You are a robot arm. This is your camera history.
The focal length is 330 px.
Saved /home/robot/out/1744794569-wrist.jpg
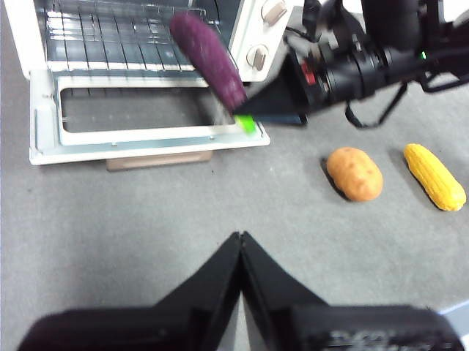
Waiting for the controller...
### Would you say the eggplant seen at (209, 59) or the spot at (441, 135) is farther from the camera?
the spot at (441, 135)

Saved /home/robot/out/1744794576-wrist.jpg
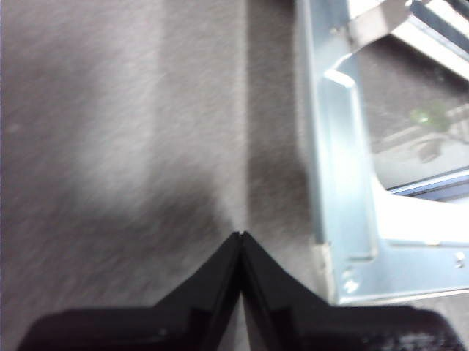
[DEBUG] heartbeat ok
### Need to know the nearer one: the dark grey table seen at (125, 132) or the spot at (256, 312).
the spot at (256, 312)

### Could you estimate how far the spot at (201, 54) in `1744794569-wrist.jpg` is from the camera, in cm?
36.9 centimeters

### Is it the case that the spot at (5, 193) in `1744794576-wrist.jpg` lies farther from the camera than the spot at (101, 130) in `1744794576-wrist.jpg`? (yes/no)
no

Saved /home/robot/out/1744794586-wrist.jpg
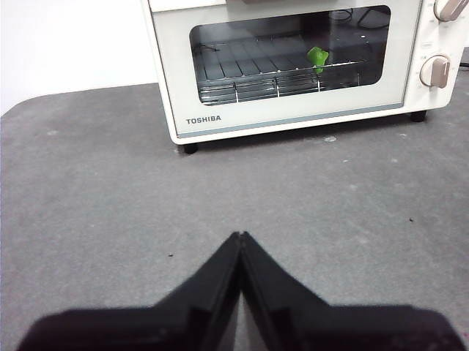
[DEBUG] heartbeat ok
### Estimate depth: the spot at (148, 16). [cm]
33.0 centimeters

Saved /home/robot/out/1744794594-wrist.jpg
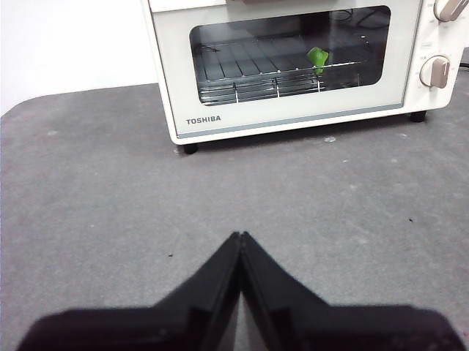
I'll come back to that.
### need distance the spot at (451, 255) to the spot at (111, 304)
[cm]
27.1 centimeters

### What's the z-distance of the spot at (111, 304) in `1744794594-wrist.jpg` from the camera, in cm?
25.8 centimeters

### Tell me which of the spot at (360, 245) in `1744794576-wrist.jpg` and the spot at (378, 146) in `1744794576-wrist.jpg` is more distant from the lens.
the spot at (378, 146) in `1744794576-wrist.jpg`

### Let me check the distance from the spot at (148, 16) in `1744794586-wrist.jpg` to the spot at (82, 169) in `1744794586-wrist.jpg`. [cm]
21.6 centimeters

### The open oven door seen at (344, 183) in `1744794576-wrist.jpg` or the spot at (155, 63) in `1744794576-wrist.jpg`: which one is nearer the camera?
the open oven door seen at (344, 183) in `1744794576-wrist.jpg`

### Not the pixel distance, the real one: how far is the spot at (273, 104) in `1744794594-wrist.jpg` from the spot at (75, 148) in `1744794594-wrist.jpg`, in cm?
29.7 centimeters

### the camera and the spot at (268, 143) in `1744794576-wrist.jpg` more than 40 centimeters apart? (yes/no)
no

